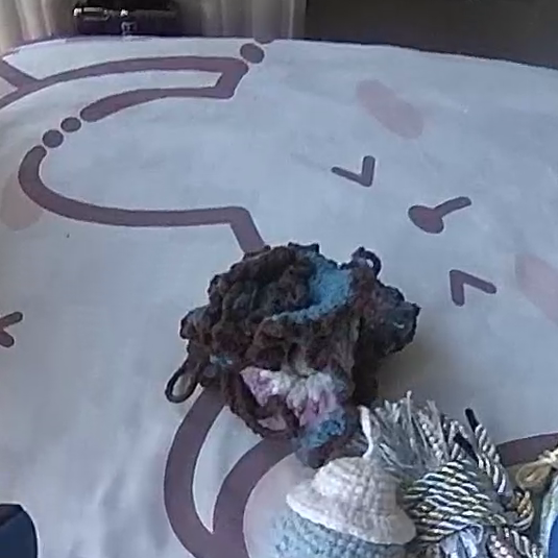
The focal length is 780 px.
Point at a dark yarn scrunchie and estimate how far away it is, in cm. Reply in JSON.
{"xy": [296, 311], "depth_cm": 28.7}
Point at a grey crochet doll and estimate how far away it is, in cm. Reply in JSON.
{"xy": [343, 533], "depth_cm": 24.5}
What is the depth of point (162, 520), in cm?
29.5
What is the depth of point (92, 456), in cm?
31.0
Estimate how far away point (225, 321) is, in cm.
29.0
